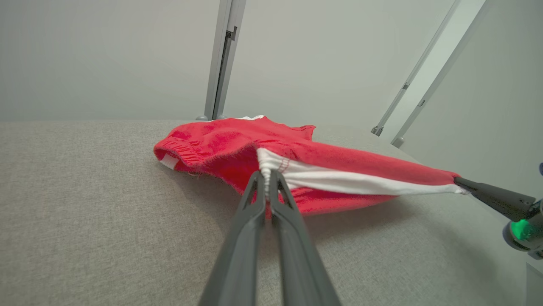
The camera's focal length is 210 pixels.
> how far past the pale wall at (106, 55) is the spot at (473, 123), depth-wise
A rough figure will do. Spell it out.
Twenty-nine centimetres
> how far past the spot at (146, 193) is the upright metal post at (220, 59), depth-wise
A rough figure will do. Spell it out.
Thirty-nine centimetres
> how far past the spot at (197, 15) is the spot at (471, 123), depth-wise
A rough figure will do. Spell it out.
Twenty-five centimetres
> how far past the spot at (76, 281) is the spot at (248, 24), depth-wise
A rough figure will do. Spell it out.
Forty-four centimetres
> What is the distance between the camera and the spot at (197, 229)? A rough figure will do. Spell it out.
Eighteen centimetres
